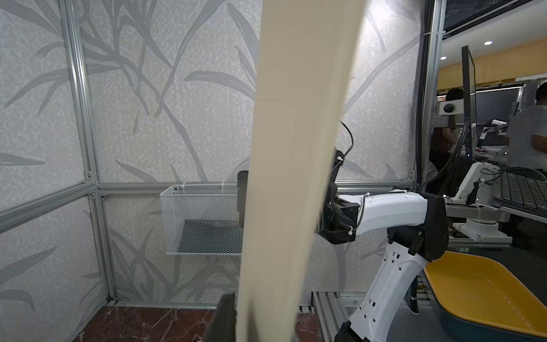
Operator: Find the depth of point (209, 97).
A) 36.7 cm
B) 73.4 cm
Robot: B) 73.4 cm
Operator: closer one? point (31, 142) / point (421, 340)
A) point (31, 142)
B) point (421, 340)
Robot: A) point (31, 142)
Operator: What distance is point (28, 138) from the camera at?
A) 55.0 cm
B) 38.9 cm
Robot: A) 55.0 cm
